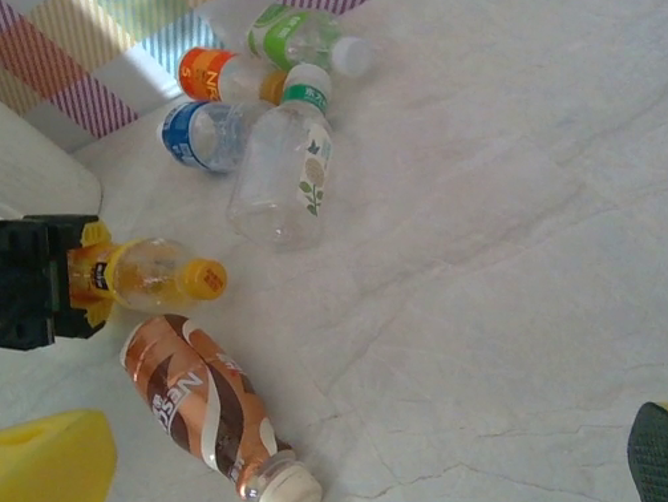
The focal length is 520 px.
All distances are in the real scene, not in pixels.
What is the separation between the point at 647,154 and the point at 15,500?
320 millimetres

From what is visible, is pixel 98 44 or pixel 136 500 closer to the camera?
pixel 136 500

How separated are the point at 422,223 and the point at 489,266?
2.40 inches

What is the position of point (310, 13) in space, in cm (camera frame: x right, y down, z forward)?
(-2.1, -21.5, 46.7)

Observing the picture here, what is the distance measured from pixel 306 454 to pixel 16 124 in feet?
1.579

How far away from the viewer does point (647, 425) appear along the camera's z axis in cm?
8.6

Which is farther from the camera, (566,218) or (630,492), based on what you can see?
(566,218)

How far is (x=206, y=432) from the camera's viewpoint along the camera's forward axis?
0.303 m

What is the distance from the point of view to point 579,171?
305mm

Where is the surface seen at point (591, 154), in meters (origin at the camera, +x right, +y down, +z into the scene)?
(0.157, -0.059, 0.306)

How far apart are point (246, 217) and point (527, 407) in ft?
0.735

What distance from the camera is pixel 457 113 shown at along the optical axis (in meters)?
0.384

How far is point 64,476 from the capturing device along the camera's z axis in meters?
0.083

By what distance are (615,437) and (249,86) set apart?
412 mm

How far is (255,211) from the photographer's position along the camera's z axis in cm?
37.2

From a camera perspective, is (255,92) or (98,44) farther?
(98,44)

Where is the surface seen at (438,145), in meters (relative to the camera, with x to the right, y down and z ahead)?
(0.078, -0.078, 0.379)

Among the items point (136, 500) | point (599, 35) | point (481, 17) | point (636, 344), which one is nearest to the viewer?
point (636, 344)

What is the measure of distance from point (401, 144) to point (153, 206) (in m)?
0.293

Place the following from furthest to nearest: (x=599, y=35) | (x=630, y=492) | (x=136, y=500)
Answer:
1. (x=136, y=500)
2. (x=599, y=35)
3. (x=630, y=492)

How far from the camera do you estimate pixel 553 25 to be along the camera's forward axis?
374 mm

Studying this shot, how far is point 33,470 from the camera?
0.076 metres

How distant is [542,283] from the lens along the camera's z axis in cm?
28.4
